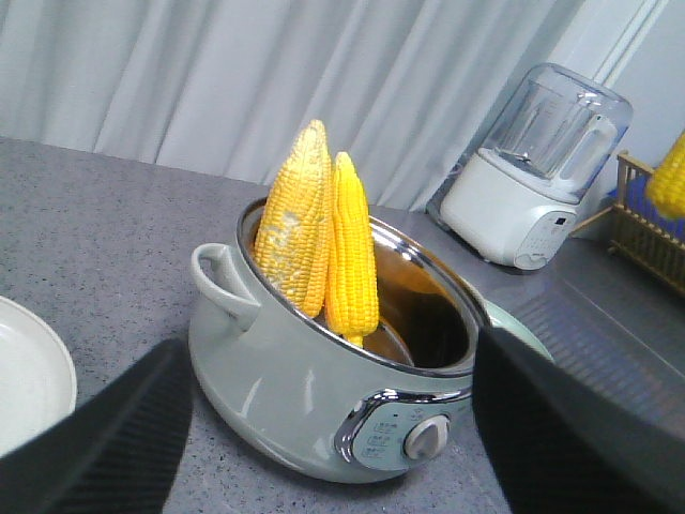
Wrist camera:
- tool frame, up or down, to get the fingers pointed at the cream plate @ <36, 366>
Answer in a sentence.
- Go down.
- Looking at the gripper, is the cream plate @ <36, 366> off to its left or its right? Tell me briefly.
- Left, that's it.
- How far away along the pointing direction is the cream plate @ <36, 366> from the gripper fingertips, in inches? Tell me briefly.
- Still 8.5 inches.
